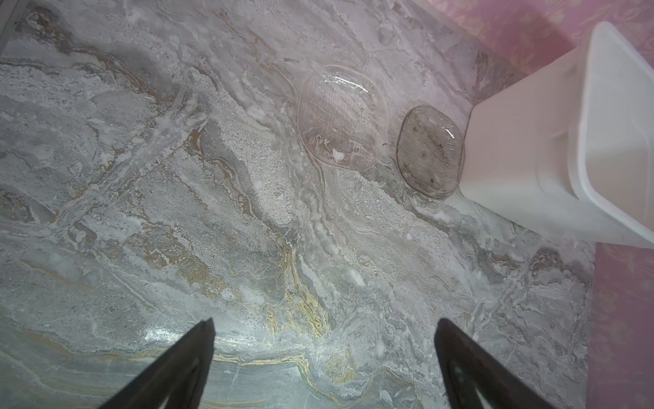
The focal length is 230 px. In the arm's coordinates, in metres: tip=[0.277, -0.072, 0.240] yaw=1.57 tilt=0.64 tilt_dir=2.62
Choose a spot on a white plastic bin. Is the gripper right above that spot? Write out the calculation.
White plastic bin: at (559, 138)
Where the gripper would land: (263, 254)
Offset right in the image: about 0.337 m
Offset up in the image: about 0.133 m
Image right, in the arm's axes = (cos(yaw), sin(yaw)) = (cos(1.57), sin(1.57)) = (0.001, 1.000)
Image up, in the arm's axes = (-sin(yaw), cos(yaw)) = (-1.000, 0.001)
Move = offset right * image right + offset up * image up = 0.337 * (0.001, 1.000) + 0.133 * (-1.000, 0.001) = (-0.133, 0.337) m
New position = tip + move = (0.277, -0.072) + (-0.133, 0.337) = (0.144, 0.265) m
Length of the move = sqrt((-0.133)^2 + 0.337^2) = 0.362 m
Lined up (within 0.02 m)? 0.362 >= 0.02, so no
